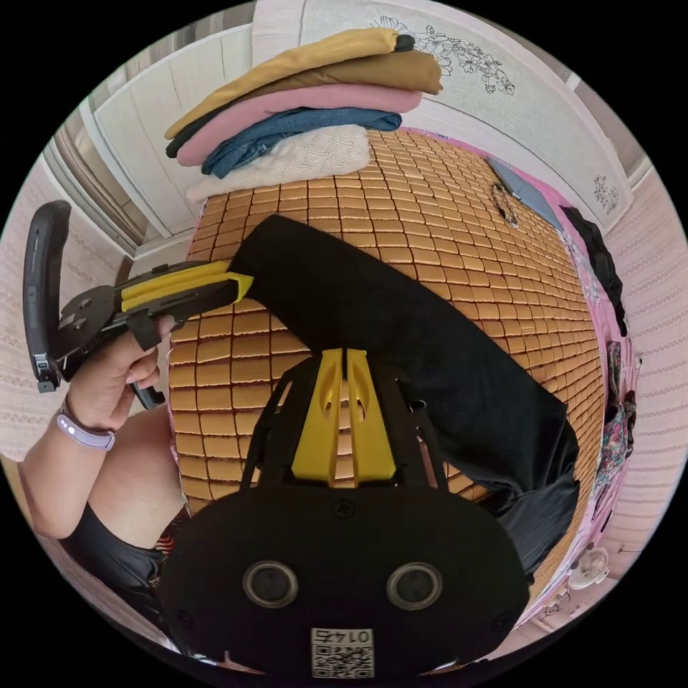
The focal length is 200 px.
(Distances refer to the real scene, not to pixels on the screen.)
Q1. The spot at (232, 216) to the spot at (311, 196), how far? Round it.
A1. Around 0.09 m.

Q2. Distance of the spot at (330, 224) relative to the spot at (474, 477)? Round it.
A2. Around 0.28 m.

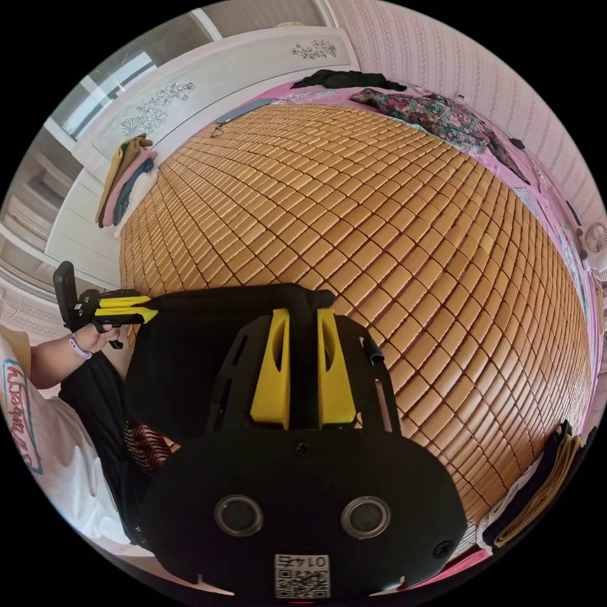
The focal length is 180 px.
Q3. The spot at (270, 193) to the spot at (199, 369), how far? Round it.
A3. Around 0.26 m.

Q4. Distance of the spot at (336, 305) relative to the spot at (253, 210)? Round it.
A4. Around 0.18 m.

